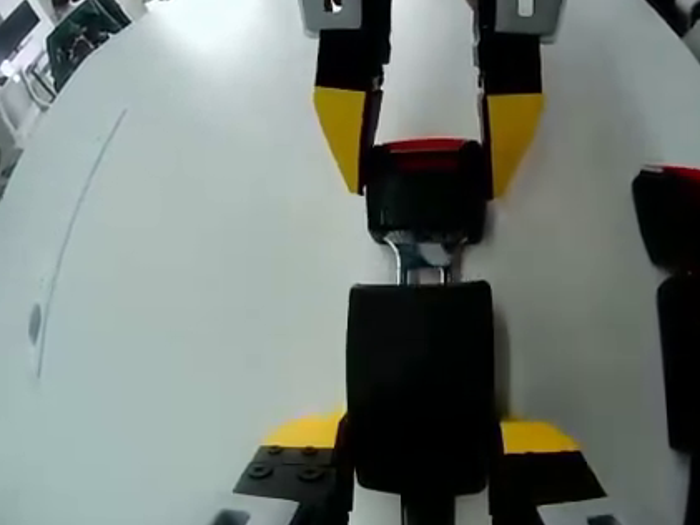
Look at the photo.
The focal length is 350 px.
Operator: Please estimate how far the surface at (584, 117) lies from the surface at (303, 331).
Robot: Around 18.7 centimeters, point to point.
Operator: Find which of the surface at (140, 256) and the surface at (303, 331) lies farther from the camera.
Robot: I think the surface at (140, 256).
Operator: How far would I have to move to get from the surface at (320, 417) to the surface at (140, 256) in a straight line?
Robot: My estimate is 17.2 centimeters.
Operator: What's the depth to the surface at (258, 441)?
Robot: Its depth is about 14.1 centimeters.
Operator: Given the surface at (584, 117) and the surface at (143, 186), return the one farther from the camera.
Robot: The surface at (143, 186), by depth.
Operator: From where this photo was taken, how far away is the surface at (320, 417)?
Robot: I'd say 10.3 centimeters.
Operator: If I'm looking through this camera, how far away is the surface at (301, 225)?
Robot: Somewhere near 17.4 centimeters.
